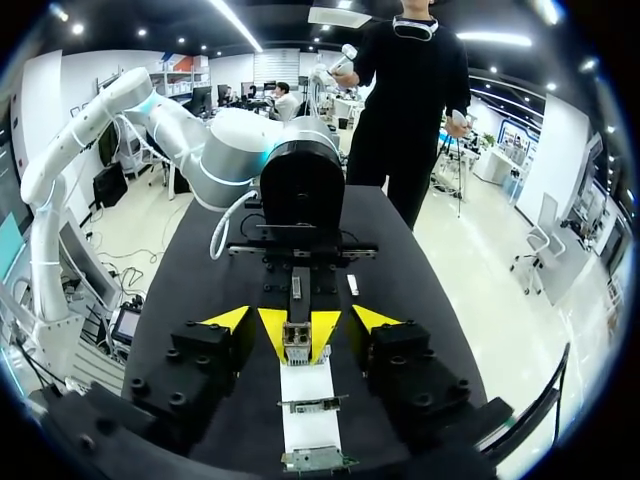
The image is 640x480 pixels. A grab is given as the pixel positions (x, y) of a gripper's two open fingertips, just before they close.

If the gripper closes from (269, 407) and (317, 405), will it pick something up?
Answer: No

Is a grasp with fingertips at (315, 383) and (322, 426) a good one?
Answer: Yes

